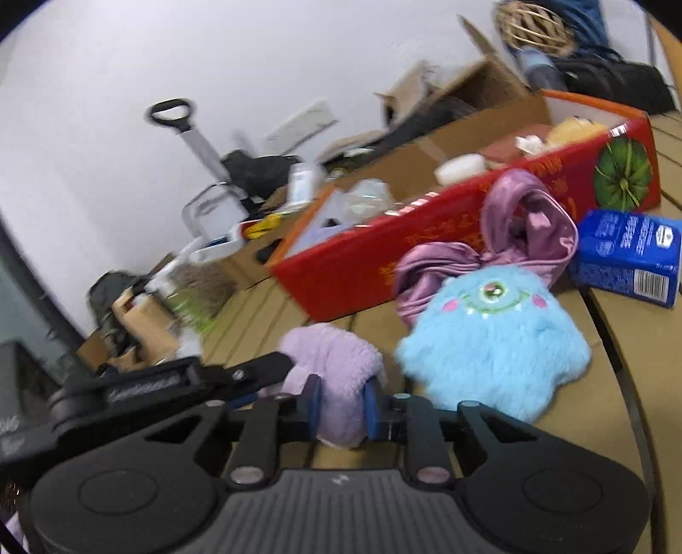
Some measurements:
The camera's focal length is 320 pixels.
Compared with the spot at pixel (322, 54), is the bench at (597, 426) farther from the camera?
No.

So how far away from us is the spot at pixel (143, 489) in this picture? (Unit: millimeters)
43mm.

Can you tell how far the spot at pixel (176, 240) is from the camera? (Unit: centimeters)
126.1cm.

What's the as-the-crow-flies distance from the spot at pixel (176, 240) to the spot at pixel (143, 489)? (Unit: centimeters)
144.7cm.

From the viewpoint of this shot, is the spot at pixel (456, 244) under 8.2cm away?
No.

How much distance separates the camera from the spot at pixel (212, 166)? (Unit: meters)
0.768m.

